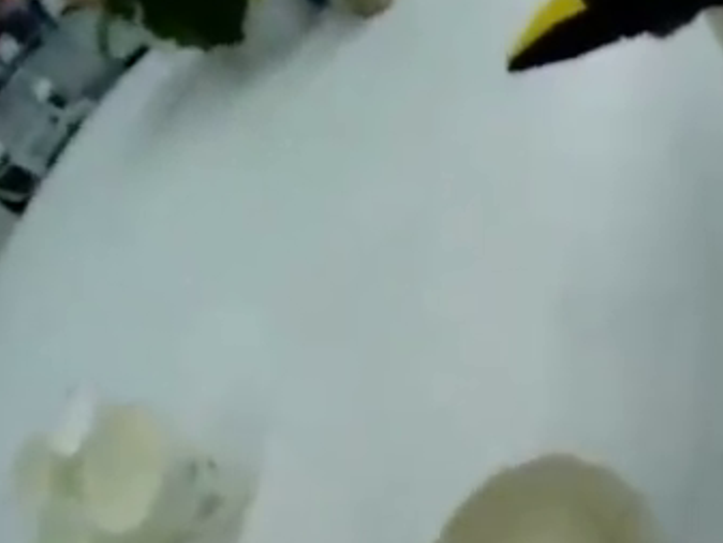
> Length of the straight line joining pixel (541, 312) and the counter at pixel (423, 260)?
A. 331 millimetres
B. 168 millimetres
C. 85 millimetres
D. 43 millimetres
C
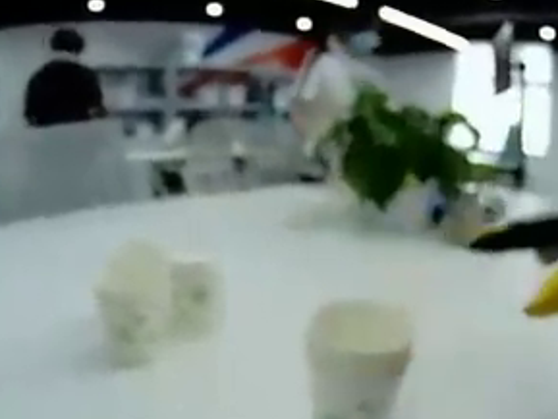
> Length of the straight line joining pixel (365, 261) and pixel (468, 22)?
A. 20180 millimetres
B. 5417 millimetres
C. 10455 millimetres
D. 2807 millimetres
B
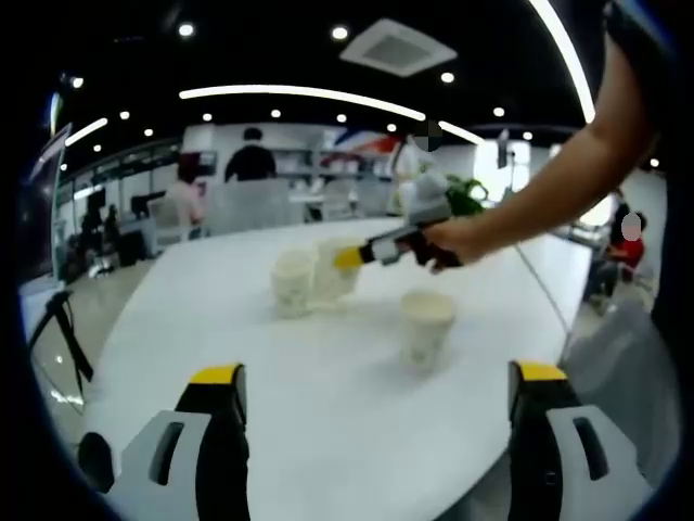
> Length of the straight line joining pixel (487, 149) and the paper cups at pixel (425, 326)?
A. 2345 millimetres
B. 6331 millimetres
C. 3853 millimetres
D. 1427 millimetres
B
